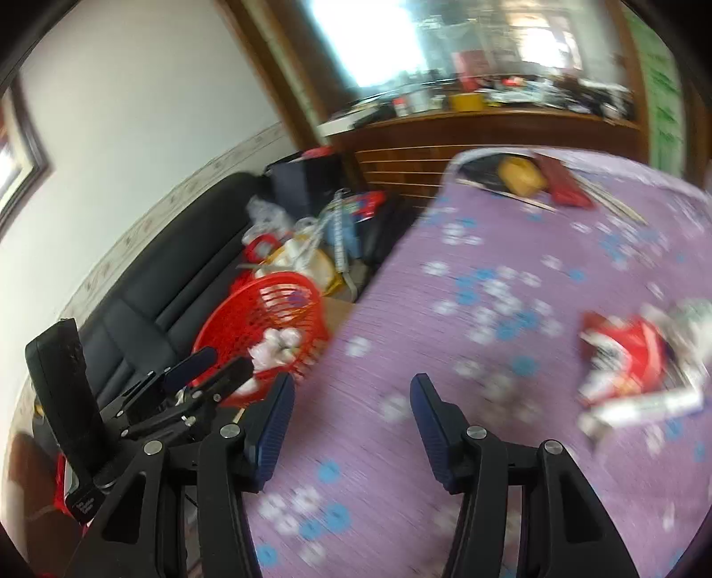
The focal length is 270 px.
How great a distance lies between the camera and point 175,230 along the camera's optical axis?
3.198ft

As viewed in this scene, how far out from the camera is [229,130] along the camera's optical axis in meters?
1.134

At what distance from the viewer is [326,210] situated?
112.1cm

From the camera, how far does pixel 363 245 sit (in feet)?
3.066

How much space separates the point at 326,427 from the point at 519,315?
0.216m

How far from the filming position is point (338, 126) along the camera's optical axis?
909 millimetres

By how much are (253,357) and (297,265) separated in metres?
0.490

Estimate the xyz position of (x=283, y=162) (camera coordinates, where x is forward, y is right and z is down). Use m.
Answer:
(1.112, -0.316, -0.674)

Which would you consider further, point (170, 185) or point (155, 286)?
point (170, 185)

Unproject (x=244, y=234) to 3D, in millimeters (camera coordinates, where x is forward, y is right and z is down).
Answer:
(1118, -474, -325)

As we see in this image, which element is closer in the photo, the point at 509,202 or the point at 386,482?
the point at 386,482

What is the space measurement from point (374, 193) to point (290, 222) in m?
0.356

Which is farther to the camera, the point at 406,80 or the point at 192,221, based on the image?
the point at 192,221

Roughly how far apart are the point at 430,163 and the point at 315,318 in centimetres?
81.1

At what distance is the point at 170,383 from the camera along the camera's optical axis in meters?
0.179

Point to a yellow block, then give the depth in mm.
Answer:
[519,175], 331 mm

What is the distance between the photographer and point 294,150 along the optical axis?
144.1cm

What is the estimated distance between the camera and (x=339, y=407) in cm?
24.5
